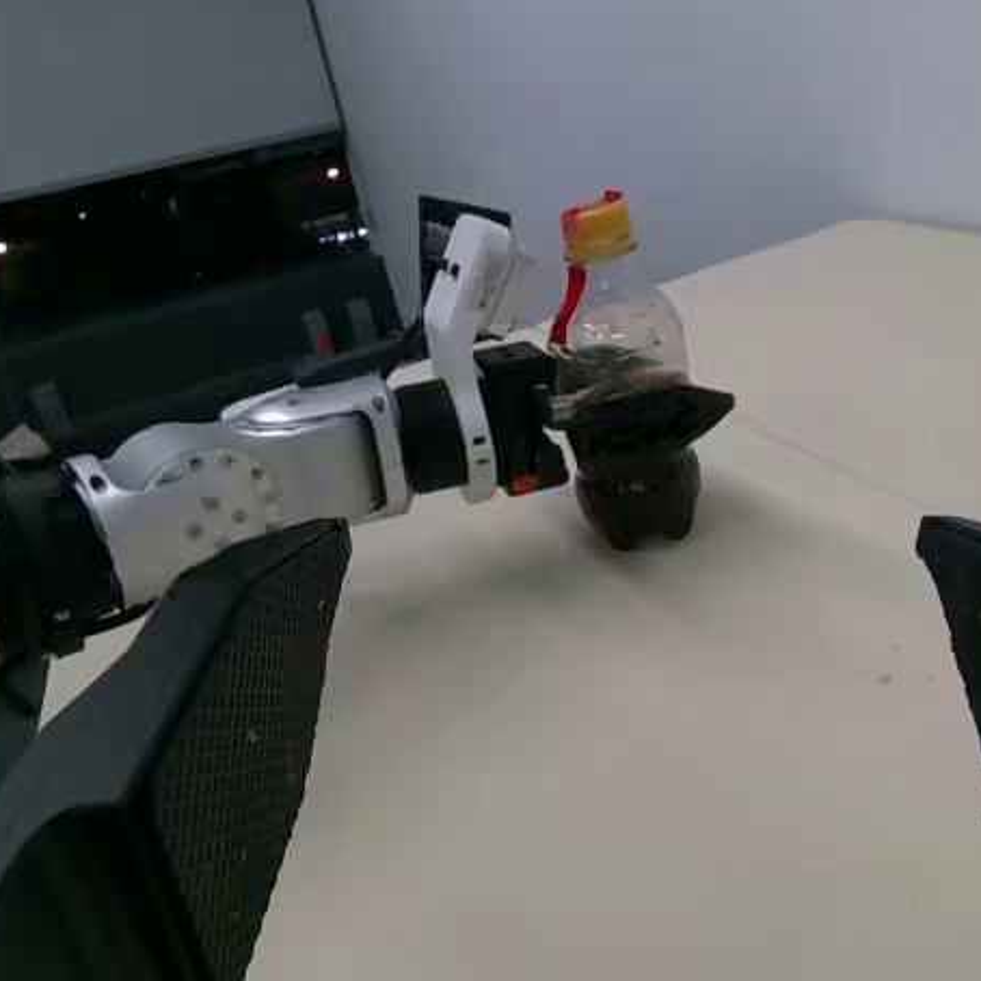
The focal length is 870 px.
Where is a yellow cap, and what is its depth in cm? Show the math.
Location: (599, 234)
Opposite edges: (564, 233), (631, 220)
Size in the image = sqrt((631 - 564)^2 + (233 - 220)^2) = 68 px
Real size ≈ 3.0 cm
Depth = focal length * real size / size in the image = 870 * 3.0 / 68 = 38.4 cm
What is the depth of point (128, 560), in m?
0.292
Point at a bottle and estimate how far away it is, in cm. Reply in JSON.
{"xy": [619, 331], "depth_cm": 38.0}
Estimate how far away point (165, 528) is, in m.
0.298
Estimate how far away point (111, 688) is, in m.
0.065
